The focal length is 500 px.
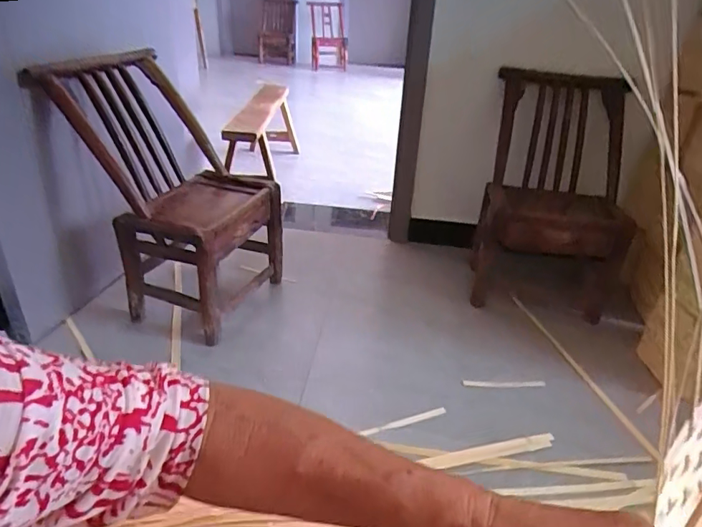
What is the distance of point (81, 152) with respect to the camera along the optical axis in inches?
47.77

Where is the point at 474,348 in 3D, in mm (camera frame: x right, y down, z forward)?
(348, 239, 1420)

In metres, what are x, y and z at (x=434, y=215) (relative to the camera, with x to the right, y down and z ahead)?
(0.301, -0.172, 1.819)

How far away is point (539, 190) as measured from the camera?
5.035 feet

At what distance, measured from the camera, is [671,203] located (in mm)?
1118

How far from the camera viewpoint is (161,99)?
1.55 meters

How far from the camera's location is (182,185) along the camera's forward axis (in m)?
1.50

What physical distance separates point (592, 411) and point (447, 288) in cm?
58.8

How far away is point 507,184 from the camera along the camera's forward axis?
1.51 meters

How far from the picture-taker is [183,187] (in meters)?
1.49

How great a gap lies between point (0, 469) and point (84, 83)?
4.386 feet

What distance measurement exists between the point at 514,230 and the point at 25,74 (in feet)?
4.21

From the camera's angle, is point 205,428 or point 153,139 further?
point 153,139

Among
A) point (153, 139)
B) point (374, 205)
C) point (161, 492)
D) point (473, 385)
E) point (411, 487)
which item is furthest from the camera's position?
point (374, 205)

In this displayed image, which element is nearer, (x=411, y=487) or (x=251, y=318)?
(x=411, y=487)

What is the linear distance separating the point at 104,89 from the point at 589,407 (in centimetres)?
144.7

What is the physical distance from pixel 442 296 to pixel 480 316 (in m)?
0.14

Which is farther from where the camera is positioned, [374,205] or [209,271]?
[374,205]

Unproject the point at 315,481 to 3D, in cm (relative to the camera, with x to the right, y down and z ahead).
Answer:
(-2.1, 13.0, 29.9)

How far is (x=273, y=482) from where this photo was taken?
307mm

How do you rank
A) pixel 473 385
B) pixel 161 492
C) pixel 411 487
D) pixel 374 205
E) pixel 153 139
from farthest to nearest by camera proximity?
pixel 374 205 > pixel 153 139 > pixel 473 385 > pixel 161 492 > pixel 411 487

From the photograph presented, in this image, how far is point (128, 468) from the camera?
291 mm

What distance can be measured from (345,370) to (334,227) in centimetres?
91.6
